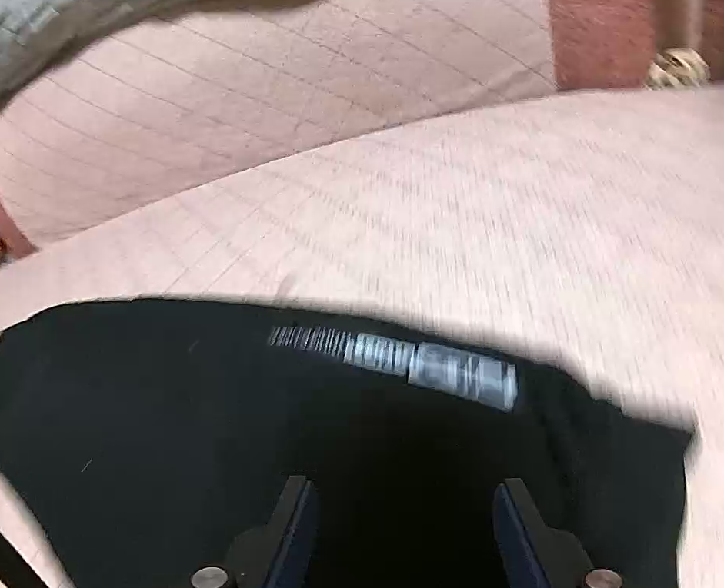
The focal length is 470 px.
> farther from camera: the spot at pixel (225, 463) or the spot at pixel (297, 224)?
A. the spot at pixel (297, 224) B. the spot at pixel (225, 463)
A
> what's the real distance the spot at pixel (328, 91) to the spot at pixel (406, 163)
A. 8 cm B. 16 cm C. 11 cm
C
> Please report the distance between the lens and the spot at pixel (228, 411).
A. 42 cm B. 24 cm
B
